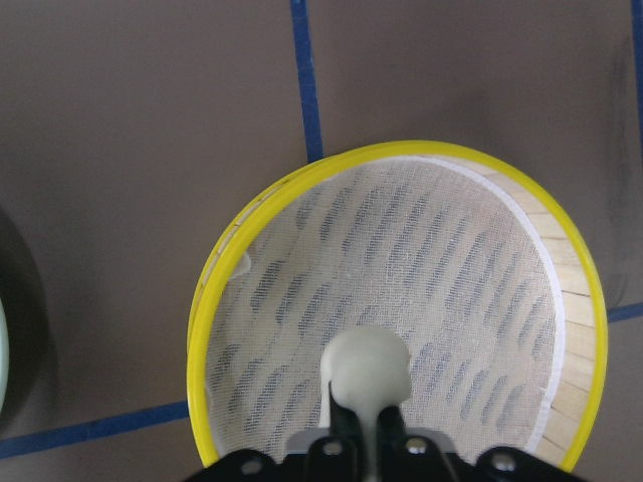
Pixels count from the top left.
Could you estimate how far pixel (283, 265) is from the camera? 0.245 meters
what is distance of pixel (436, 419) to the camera 0.279 meters
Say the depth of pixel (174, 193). 0.256 meters
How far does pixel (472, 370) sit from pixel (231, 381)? 0.147 meters
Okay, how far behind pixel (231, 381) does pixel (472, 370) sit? 0.058 meters
